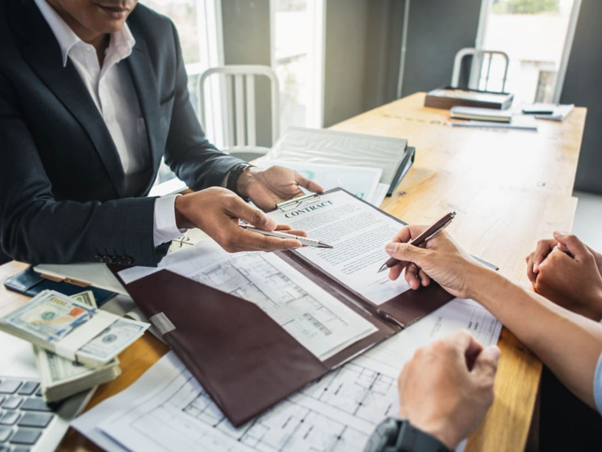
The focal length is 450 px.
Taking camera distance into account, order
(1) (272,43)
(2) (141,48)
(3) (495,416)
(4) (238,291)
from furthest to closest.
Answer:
(1) (272,43) → (2) (141,48) → (4) (238,291) → (3) (495,416)

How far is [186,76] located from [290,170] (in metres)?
0.55

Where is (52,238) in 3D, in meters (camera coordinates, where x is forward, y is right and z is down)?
(0.82, -0.45, 0.02)

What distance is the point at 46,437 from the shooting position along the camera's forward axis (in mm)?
499

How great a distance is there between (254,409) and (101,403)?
19 cm

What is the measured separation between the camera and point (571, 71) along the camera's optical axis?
365 centimetres

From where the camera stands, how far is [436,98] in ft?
8.06

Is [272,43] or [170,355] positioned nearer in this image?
[170,355]

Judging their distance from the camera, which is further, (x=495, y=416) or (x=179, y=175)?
(x=179, y=175)

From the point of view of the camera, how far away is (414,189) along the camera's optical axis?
1349 mm

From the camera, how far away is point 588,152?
3756 mm

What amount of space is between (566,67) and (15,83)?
3994 millimetres

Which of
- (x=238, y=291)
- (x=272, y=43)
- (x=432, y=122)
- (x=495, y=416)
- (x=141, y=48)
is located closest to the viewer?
(x=495, y=416)

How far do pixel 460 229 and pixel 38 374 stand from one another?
91cm

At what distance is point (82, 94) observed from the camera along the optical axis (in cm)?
101

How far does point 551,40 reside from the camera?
12.2ft

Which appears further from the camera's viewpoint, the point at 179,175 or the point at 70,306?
the point at 179,175

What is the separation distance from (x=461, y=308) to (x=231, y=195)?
0.44 m

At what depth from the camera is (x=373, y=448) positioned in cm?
47

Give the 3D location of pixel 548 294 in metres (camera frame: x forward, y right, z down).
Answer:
(0.84, 0.46, 0.13)

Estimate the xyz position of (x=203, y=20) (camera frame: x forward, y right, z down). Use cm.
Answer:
(296, -64, -135)

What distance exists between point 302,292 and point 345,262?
131 millimetres

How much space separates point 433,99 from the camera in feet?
8.11
